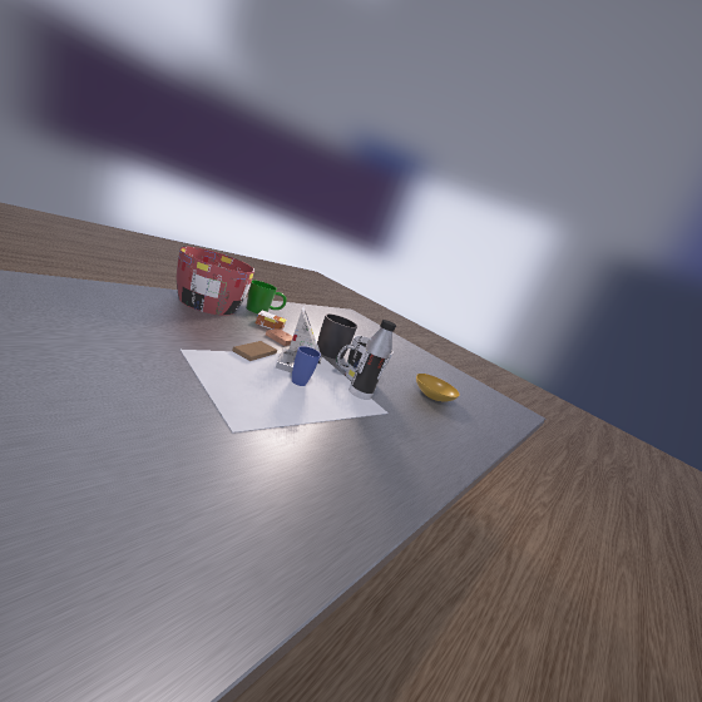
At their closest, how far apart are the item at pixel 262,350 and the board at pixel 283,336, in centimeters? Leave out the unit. 6
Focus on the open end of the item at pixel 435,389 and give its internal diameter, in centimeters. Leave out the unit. 11
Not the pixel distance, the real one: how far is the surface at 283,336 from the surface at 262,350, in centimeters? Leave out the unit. 13
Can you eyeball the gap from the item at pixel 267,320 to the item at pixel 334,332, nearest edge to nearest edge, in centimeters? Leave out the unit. 10
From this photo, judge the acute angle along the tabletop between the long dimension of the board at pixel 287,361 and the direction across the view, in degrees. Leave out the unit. 87
